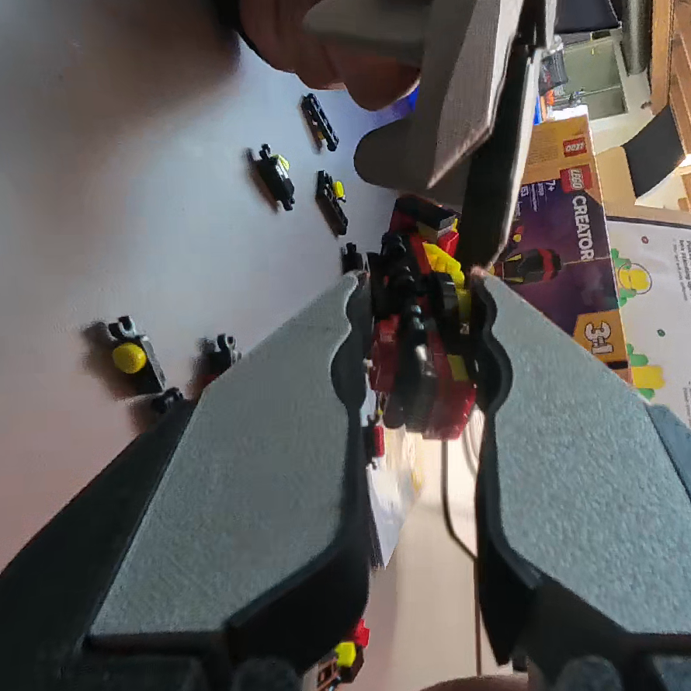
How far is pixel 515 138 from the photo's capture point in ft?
0.657

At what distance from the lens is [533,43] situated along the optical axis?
0.714 ft

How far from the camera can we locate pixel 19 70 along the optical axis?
0.155 m

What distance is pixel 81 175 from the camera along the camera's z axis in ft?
0.556

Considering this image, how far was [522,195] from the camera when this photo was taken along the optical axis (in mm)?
419

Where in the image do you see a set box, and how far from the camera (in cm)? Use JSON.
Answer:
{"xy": [558, 237], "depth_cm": 39.6}

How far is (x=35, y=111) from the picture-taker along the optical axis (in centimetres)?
15.9

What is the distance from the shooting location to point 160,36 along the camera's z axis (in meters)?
0.208
